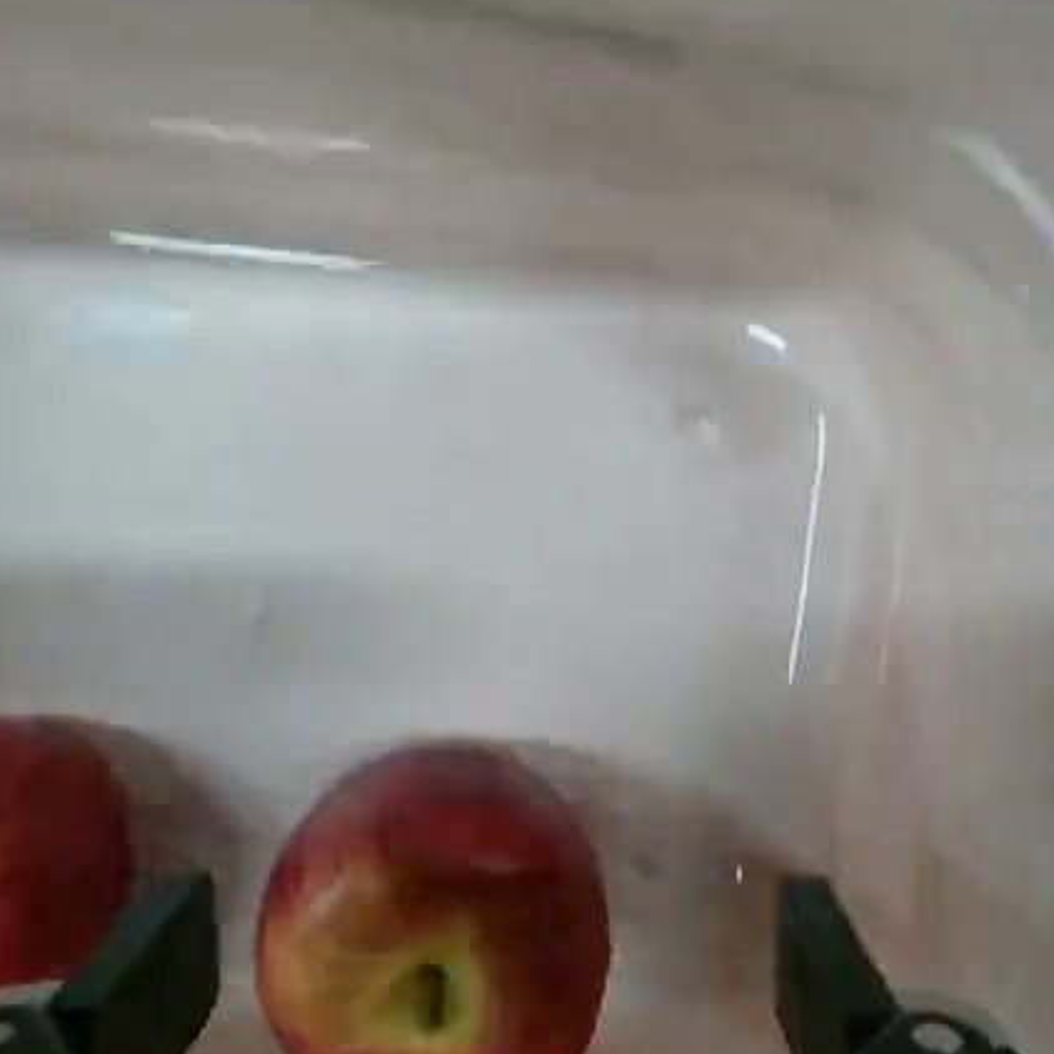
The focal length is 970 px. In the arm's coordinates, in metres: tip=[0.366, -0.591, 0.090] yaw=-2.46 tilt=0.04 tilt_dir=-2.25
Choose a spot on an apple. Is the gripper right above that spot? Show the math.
Apple: at (435, 920)
Where the gripper would land: (508, 810)
Offset right in the picture ~ -0.013 m
Offset up in the picture ~ -0.016 m
Picture right, in the arm's axes = (cos(yaw), sin(yaw)) = (cos(-2.46), sin(-2.46)) = (-0.777, -0.630)
Picture up, in the arm's axes = (-sin(yaw), cos(yaw)) = (0.630, -0.777)
Move = offset right * picture right + offset up * picture up = -0.013 * (-0.777, -0.630) + (-0.016) * (0.630, -0.777) = (0.000, 0.021) m
Target = tip + move = (0.366, -0.591) + (0.000, 0.021) = (0.366, -0.570) m
Length of the move = sqrt(0.000**2 + 0.021**2) = 0.021 m
Lined up (within 0.02 m)? 0.021 >= 0.02, so no
